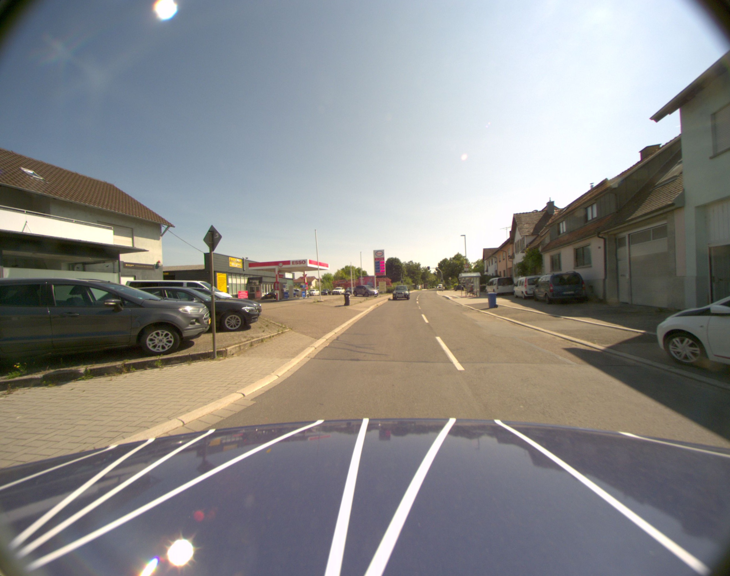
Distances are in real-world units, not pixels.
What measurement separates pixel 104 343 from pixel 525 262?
30.5 m

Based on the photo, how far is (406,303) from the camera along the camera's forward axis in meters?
20.5

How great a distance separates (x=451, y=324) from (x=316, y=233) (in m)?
19.0

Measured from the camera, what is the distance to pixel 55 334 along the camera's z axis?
4496mm

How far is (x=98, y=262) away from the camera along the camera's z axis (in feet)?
43.1

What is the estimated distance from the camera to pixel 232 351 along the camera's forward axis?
19.7 ft

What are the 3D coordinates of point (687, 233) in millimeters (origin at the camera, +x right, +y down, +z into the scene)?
(11037, -1984, 8820)

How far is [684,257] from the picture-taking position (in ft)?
29.5

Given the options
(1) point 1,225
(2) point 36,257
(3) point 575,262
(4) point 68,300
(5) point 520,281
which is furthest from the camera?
(5) point 520,281

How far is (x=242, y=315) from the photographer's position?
809 cm

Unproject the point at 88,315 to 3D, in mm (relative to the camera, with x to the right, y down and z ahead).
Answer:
(-5138, 456, 4737)

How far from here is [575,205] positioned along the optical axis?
17416 millimetres

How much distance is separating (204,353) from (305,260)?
24858 millimetres

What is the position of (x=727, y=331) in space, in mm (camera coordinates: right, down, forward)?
(5347, 600, 3794)

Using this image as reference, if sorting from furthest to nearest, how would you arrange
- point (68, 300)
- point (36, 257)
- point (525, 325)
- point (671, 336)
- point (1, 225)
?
1. point (36, 257)
2. point (1, 225)
3. point (525, 325)
4. point (68, 300)
5. point (671, 336)

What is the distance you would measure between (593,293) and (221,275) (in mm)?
35974

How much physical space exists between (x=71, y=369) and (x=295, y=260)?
85.2 feet

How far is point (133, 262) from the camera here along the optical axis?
57.3ft

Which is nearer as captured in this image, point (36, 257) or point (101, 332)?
point (101, 332)

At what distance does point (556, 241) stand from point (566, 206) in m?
5.12

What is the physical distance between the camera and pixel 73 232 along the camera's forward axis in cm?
1161

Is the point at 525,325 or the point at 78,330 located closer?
the point at 78,330

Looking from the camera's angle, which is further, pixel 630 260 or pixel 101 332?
pixel 630 260
